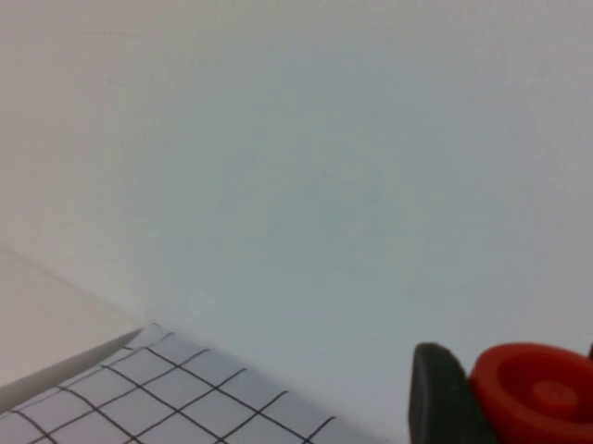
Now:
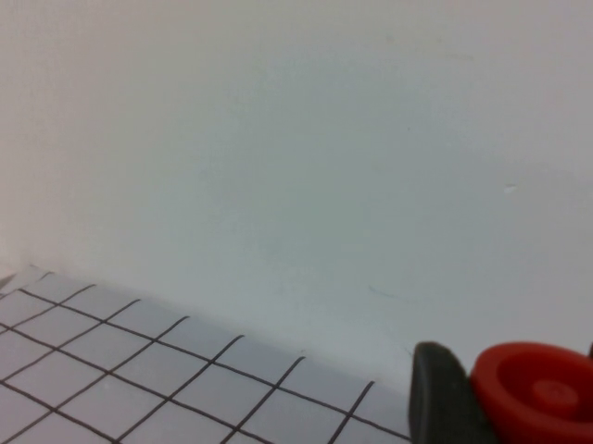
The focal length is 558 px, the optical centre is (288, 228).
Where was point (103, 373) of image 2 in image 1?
[216, 439]
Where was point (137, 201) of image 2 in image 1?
[253, 289]
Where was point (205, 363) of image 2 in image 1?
[300, 442]
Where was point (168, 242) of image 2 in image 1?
[275, 328]
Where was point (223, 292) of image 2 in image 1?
[320, 379]
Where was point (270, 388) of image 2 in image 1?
out of view
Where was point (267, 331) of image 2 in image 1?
[356, 420]
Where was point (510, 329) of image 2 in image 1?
out of view
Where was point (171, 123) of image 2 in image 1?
[290, 234]
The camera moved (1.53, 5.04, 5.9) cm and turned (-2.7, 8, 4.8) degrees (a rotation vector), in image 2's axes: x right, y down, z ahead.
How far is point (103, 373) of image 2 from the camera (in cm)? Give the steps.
Same point in image 1: (216, 439)
Lens distortion: small
With the camera's turn undone = (216, 439) rotated by (2.7, -8, -4.8) degrees = (154, 423)
Parallax in x = 154 - 103 = 51 px
Pixels from centre = 154 - 288 = -134 px
Depth = (focal length * move right - pixels from centre * move ahead) / parallax = (558 * 1.53 - (-134) * 5.9) / 51 = (853.74 - (-790.6)) / 51 = 1644.34 / 51 = 32.2 cm
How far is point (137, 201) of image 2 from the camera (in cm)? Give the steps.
Same point in image 1: (253, 289)
Lens distortion: small
With the camera's turn undone = (253, 289) rotated by (2.7, -8, -4.8) degrees = (178, 269)
Parallax in y = 269 - 201 = 68 px
Pixels from centre = 269 - 228 = 41 px
Depth = (focal length * move down - pixels from centre * move ahead) / parallax = (558 * 5.04 - 41 * 5.9) / 68 = (2812.32 - 241.9) / 68 = 2570.42 / 68 = 37.8 cm
